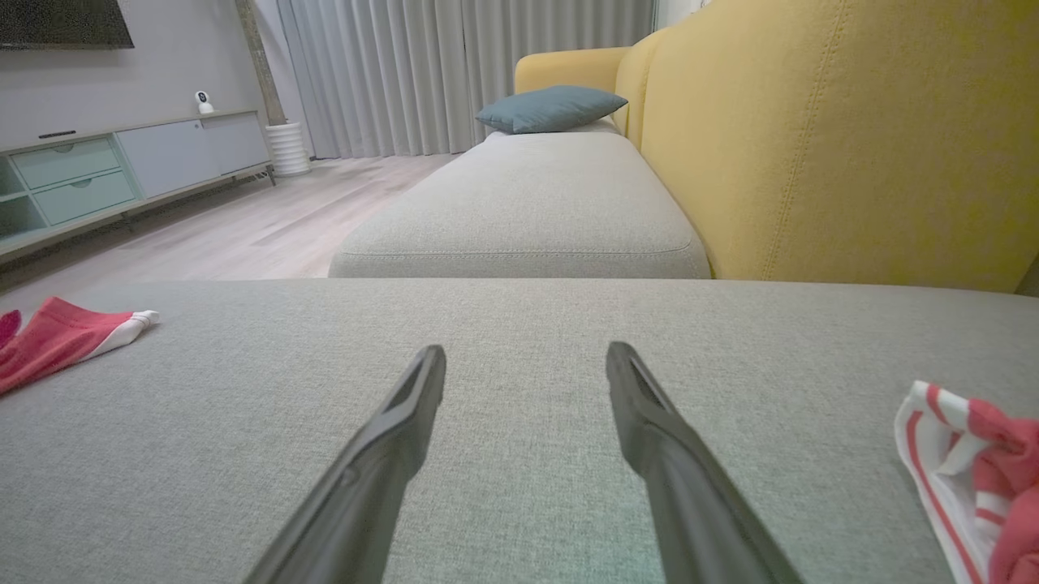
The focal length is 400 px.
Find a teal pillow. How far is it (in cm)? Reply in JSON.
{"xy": [557, 108], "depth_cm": 148.8}
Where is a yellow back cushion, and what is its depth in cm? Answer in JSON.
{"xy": [842, 120], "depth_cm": 35.9}
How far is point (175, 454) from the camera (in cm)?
19.3
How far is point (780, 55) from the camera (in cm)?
39.3
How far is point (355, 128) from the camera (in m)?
3.59
